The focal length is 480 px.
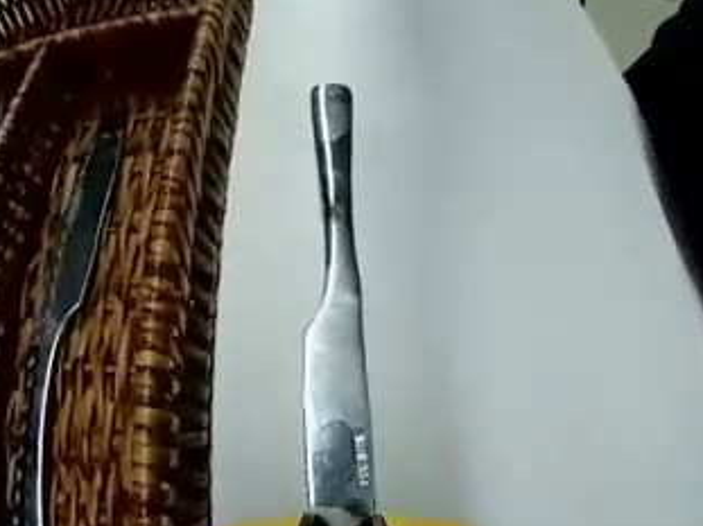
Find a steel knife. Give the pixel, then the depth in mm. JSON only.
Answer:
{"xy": [335, 323], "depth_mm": 165}

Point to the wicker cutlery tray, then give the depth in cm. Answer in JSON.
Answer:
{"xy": [215, 188], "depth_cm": 17.5}

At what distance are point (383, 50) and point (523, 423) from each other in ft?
0.62

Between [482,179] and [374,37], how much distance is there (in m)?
0.10

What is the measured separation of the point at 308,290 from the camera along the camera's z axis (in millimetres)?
172

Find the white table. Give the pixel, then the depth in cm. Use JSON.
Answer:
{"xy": [505, 211], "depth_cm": 19.1}

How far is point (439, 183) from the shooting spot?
0.638 ft

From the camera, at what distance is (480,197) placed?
193 millimetres

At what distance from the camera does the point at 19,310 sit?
15.8cm

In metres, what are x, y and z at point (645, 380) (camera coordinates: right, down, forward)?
(0.120, 0.044, 0.162)

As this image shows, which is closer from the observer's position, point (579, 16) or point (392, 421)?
point (392, 421)

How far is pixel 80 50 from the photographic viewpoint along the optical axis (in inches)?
7.01

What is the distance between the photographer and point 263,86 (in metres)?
0.22

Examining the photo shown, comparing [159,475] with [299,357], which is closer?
[159,475]

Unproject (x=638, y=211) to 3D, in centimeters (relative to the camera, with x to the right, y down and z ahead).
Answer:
(13.7, -2.8, 19.6)

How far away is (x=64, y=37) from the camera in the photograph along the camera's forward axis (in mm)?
171

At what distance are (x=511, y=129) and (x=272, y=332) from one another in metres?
0.14

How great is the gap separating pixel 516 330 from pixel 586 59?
7.19 inches

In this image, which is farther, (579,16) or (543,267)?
(579,16)

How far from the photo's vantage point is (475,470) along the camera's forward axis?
147mm
